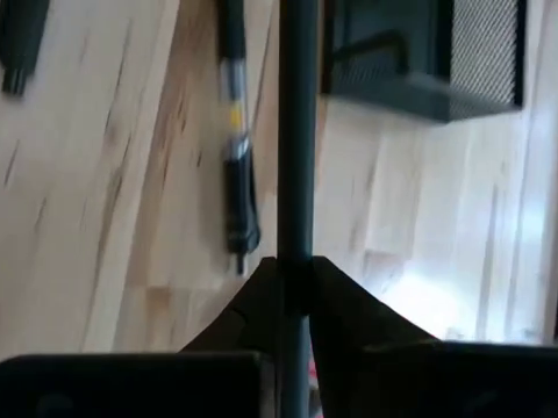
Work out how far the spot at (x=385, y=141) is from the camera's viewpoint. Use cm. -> Roughly 22.9 cm from the viewpoint.
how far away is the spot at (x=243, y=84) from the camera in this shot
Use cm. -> Around 17.0 cm.
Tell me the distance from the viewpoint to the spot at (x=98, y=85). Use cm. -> The depth is 13.7 cm.
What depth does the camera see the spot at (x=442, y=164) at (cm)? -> Somewhere near 26.2 cm.
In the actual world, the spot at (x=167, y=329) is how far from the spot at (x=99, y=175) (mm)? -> My estimate is 69 mm.
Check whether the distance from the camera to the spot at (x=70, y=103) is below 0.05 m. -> Nope.
